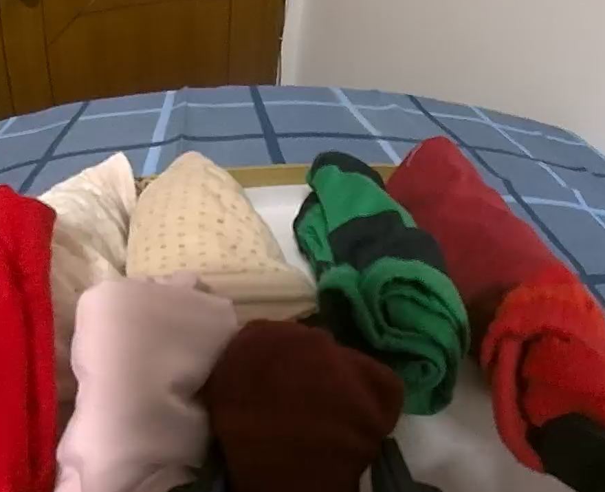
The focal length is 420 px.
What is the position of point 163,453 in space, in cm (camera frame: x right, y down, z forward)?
(-3.5, 5.0, 9.2)

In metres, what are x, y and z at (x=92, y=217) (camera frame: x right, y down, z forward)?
(-0.095, -0.017, 0.178)

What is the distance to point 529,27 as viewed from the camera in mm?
650

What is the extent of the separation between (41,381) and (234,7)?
1436mm

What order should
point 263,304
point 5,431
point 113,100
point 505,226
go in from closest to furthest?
1. point 5,431
2. point 263,304
3. point 505,226
4. point 113,100

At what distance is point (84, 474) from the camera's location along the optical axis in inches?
3.31

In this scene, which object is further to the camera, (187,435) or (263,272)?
(263,272)

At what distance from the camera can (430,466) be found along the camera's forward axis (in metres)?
0.153

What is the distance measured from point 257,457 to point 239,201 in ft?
0.392

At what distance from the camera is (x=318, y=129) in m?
0.423

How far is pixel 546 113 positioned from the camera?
682 mm

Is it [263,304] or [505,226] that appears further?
[505,226]

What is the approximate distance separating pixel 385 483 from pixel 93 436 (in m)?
0.073

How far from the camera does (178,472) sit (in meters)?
0.092

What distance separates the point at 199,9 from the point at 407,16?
0.660 m

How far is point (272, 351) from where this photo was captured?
9.9 cm

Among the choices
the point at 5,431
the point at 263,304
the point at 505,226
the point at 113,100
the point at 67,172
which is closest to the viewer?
the point at 5,431

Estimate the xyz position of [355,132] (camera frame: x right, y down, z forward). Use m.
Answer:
(0.053, -0.120, 0.428)

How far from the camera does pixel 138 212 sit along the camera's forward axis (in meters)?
0.175

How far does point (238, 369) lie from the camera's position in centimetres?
9.9

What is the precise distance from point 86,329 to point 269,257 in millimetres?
88

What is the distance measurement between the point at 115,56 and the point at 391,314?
1360mm

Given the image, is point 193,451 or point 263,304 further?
point 263,304
